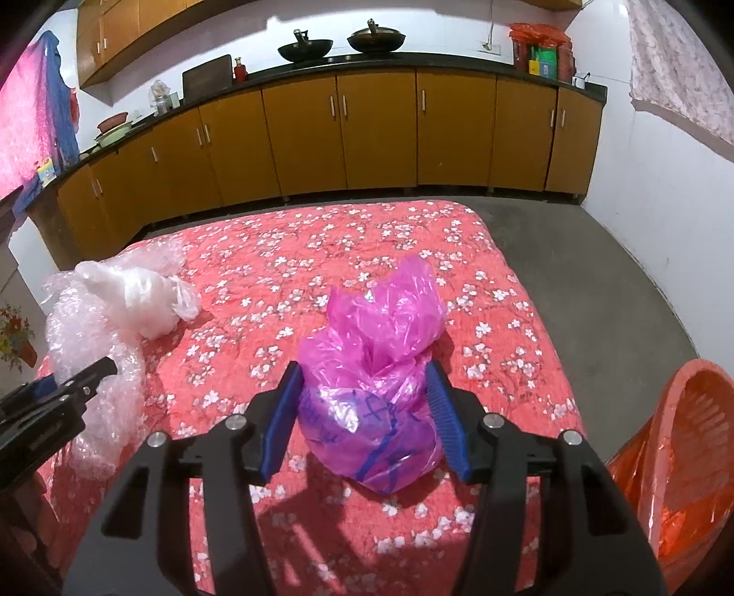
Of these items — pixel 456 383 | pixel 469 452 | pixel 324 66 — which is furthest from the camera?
pixel 324 66

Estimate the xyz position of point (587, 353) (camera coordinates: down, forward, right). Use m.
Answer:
(0.169, 0.672, 0.699)

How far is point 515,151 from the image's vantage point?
1.210 meters

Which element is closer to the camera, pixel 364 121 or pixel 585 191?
pixel 364 121

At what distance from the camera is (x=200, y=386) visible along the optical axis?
156 mm

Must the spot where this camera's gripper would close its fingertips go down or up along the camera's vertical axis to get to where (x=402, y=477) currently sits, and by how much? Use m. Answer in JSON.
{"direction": "down", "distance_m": 0.027}

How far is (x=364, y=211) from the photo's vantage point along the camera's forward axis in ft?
0.999

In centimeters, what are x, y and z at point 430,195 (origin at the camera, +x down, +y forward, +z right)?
(-57.9, 145.9, 35.9)

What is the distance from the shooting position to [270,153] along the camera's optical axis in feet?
4.192

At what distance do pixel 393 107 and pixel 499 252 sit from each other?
4.060ft

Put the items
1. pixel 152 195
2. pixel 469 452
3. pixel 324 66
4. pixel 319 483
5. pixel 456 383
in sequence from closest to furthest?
pixel 469 452 → pixel 319 483 → pixel 456 383 → pixel 324 66 → pixel 152 195

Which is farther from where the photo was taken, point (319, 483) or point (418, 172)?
point (418, 172)

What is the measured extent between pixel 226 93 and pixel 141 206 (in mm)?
1008

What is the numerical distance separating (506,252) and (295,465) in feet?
3.797

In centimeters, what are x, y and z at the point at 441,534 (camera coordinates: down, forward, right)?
(10.5, 9.0, 3.4)

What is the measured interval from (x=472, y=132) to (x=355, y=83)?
628mm

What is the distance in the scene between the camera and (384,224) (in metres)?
0.279

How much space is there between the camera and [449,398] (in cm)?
8.4

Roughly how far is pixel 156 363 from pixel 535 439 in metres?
0.236

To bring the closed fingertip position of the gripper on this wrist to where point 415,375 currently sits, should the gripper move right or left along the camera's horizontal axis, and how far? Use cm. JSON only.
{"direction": "right", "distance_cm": 1.9}

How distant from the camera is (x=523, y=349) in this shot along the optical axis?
0.518ft

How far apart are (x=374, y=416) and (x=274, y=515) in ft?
0.272

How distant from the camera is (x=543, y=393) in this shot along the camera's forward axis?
13.4cm

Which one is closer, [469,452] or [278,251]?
[469,452]

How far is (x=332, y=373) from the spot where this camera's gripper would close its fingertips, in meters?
0.035

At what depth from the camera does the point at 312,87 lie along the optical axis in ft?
3.413

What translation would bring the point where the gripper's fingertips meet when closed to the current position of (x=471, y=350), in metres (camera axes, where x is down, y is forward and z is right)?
(-0.005, 0.034, 0.064)
